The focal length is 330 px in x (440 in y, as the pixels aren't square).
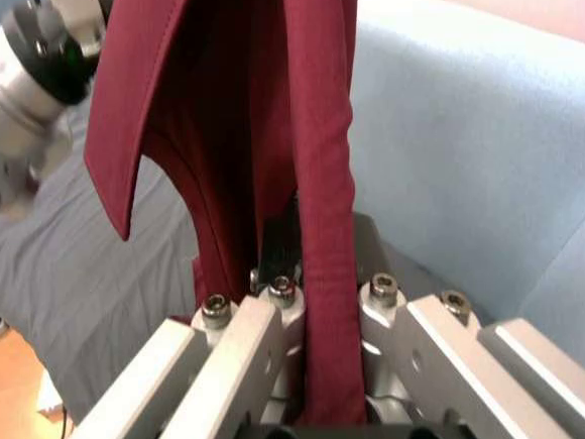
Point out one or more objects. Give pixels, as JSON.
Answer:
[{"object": "red fabric strip", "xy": [320, 171]}]

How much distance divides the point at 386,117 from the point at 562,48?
0.870 ft

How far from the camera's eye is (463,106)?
0.546 meters

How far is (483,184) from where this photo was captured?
57.5 cm

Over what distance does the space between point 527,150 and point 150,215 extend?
73.5cm

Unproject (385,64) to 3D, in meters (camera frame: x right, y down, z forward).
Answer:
(0.166, -0.208, 0.587)

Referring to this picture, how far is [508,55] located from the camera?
20.28 inches

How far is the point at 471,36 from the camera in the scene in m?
0.542

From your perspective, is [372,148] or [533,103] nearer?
[533,103]

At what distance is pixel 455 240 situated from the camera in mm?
657

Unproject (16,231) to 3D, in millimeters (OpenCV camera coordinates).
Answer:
(-653, 22, 746)

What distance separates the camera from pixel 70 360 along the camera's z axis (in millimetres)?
617

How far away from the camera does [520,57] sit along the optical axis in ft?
1.677

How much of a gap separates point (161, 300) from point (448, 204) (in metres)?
0.580

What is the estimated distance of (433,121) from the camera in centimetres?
58.2

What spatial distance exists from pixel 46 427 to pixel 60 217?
552mm
